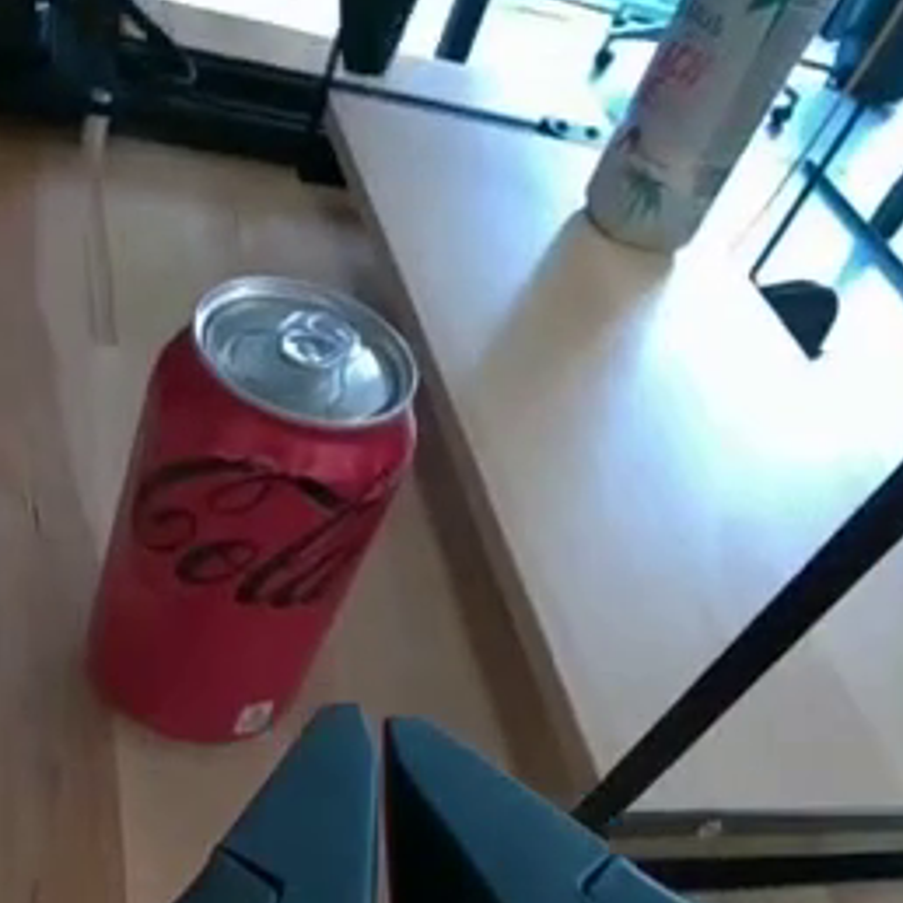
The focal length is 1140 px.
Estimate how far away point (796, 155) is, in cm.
322.3
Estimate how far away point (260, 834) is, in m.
0.076
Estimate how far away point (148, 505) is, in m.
0.275
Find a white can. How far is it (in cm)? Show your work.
Pixel: (729, 15)
Opposite edges: (666, 39), (768, 101)
Size in pixels = sqrt((768 - 666)**2 + (101 - 39)**2) = 119 px
True size ~ 5.0 cm
Distance = focal length * true size / size in pixels = 1140 * 5.0 / 119 = 47.9 cm
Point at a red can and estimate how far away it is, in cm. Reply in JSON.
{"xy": [278, 414], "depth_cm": 24.8}
